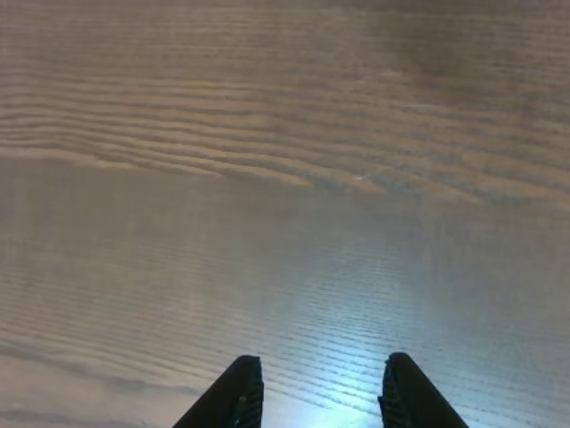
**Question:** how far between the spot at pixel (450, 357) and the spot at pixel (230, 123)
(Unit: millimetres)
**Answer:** 262mm

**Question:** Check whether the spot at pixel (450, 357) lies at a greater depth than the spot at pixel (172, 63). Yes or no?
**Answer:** no

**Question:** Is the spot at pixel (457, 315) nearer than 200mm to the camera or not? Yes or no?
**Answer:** no

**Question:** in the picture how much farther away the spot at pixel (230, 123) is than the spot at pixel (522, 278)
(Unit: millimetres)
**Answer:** 64mm

